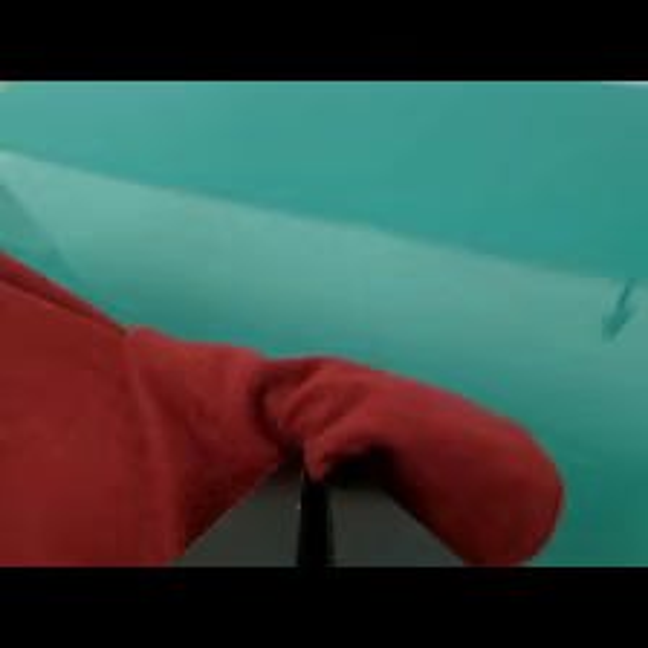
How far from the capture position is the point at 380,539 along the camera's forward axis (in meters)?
0.114

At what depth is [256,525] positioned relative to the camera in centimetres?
12.1

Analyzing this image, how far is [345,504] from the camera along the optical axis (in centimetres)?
13.2

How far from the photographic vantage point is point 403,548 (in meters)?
0.110
